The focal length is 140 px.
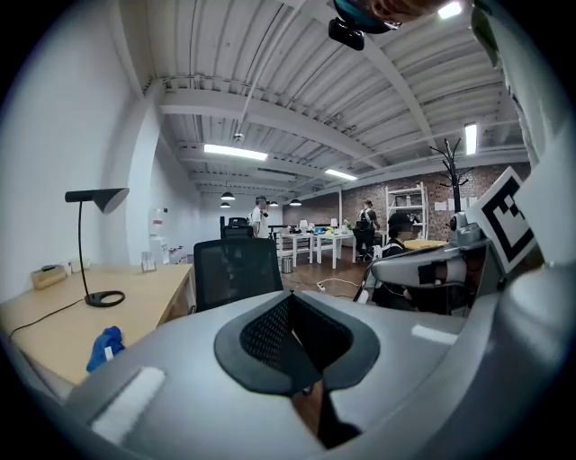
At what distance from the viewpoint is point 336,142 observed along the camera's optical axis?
2336mm

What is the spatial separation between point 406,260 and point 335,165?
4.68 metres

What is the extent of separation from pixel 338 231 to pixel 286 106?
9.103 feet

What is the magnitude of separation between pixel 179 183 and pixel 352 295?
14.949ft

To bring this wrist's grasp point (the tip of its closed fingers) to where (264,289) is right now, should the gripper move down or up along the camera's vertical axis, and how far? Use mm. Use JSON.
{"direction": "down", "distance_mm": 308}

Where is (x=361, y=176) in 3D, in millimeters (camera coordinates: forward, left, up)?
(4129, -2471, 1711)

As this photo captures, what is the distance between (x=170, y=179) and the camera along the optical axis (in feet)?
7.84

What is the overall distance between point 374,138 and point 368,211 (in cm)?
181.6

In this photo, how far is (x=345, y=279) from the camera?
2.29 m

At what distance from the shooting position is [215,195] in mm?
4688

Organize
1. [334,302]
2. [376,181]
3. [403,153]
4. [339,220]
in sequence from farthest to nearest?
[339,220] > [376,181] > [403,153] > [334,302]

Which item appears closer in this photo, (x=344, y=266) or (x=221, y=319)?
(x=221, y=319)

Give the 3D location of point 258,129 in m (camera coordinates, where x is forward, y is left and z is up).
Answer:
(2.404, 0.602, 1.992)

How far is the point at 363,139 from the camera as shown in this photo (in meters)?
2.60

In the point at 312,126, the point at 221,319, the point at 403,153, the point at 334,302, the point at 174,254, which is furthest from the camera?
the point at 403,153

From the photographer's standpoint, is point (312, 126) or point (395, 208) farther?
point (395, 208)

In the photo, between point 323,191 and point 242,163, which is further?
point 323,191

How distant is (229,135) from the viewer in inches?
96.72

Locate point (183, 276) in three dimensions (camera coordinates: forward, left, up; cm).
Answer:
(67.6, 63.5, -30.0)

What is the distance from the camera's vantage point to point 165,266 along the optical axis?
0.79 m

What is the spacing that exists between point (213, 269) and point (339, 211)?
520.0 cm

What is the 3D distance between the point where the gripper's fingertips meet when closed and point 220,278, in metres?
0.70

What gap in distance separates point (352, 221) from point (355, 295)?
3610 millimetres

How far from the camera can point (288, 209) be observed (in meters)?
5.46

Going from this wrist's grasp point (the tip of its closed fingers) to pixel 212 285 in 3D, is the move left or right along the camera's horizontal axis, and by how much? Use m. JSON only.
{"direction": "left", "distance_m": 0.406}

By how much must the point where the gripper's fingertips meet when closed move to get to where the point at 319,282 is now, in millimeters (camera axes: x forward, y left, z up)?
(2137, -530, -922)

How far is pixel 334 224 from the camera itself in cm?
313.6
